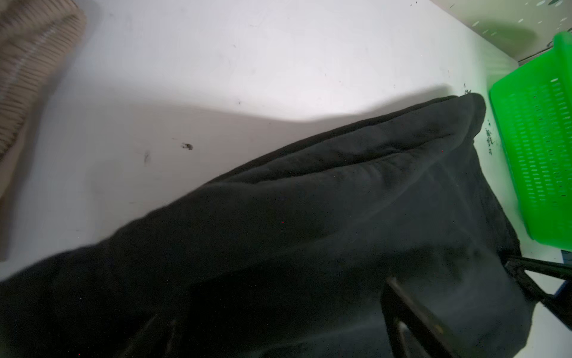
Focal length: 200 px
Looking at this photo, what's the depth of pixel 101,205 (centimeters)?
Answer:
Roughly 10.9 cm.
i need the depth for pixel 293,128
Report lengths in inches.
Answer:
Pixel 293,128 sits about 6.7 in away.
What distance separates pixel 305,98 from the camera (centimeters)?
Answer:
I'd estimate 18.2 cm.
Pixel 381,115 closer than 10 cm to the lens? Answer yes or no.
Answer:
No.
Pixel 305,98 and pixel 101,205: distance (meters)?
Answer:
Close to 0.160 m.
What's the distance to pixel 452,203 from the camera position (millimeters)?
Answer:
243 mm or so.
